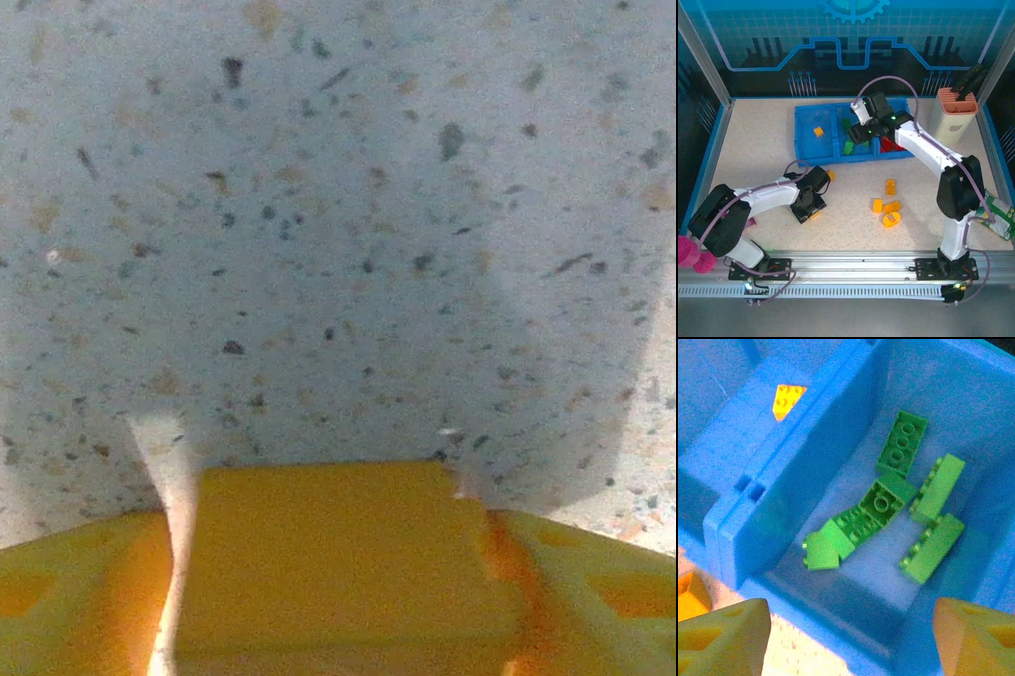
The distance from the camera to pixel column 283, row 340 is 3.1 inches.
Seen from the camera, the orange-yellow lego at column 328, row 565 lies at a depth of 2.7 inches.
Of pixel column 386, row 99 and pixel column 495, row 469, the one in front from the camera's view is pixel column 386, row 99.
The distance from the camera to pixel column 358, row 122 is 2.6 inches.
